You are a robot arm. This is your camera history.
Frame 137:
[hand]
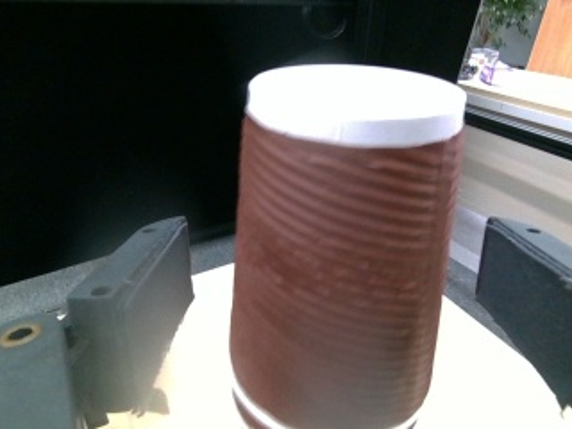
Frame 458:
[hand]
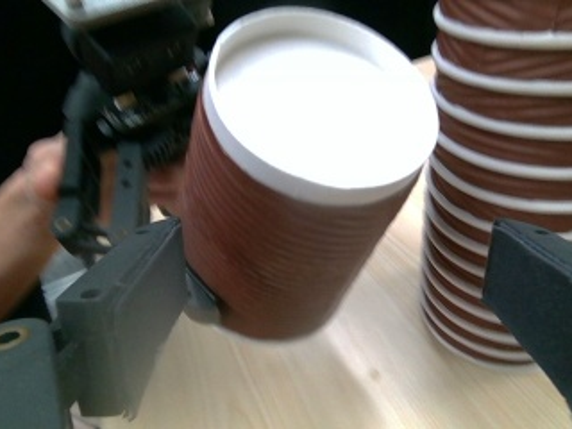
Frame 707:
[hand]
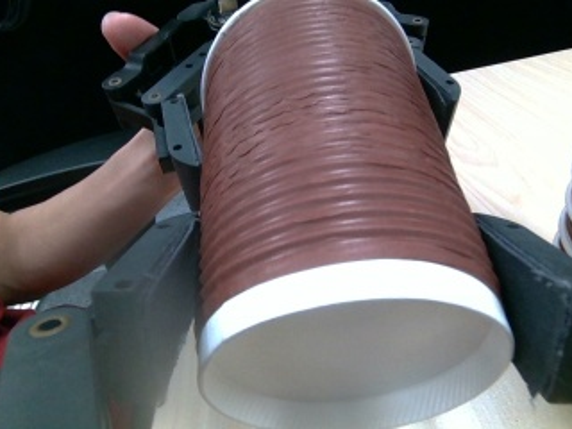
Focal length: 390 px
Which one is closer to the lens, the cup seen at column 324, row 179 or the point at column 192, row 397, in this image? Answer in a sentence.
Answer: The cup seen at column 324, row 179 is nearer the lens.
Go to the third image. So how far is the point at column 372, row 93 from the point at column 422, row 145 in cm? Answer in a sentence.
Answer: The distance is about 1.8 centimeters.
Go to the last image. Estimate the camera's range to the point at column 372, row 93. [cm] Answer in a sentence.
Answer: The point at column 372, row 93 sits about 9.6 centimeters away.
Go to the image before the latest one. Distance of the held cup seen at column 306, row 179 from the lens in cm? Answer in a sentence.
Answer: It's about 8.8 centimeters away.
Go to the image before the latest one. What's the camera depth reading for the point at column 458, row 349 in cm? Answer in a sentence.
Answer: Its depth is about 21.2 centimeters.
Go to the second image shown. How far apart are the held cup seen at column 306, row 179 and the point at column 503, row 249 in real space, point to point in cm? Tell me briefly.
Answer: approx 4.8 centimeters
